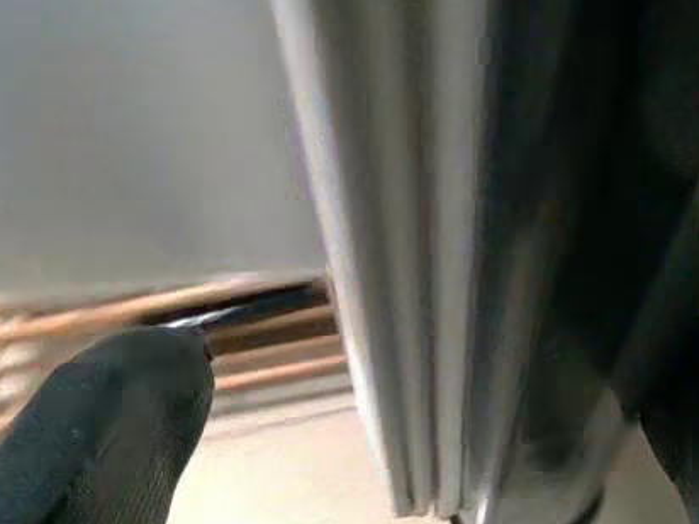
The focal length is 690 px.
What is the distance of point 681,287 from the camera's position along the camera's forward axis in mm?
65

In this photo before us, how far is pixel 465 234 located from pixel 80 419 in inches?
1.61

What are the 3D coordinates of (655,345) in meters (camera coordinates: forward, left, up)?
(0.070, -0.032, -0.009)

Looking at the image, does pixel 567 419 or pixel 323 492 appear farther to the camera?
pixel 323 492

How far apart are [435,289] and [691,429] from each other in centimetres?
4.0

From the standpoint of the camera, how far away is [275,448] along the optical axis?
2.298ft

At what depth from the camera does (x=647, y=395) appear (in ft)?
0.26

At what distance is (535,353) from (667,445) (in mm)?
35

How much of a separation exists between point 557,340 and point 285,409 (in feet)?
2.22

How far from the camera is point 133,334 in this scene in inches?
3.40

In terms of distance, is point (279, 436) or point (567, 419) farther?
point (279, 436)

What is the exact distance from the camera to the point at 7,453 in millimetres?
63

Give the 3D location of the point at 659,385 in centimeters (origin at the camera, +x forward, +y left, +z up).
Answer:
(8.0, -3.7, -1.5)

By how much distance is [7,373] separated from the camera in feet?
2.34

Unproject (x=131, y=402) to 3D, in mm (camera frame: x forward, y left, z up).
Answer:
(73, 23, -15)

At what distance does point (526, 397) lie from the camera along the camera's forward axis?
75mm

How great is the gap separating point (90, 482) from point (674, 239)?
0.06 m

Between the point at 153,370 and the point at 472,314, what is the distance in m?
0.04

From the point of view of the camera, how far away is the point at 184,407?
8.7 centimetres

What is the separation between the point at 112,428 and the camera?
0.222ft
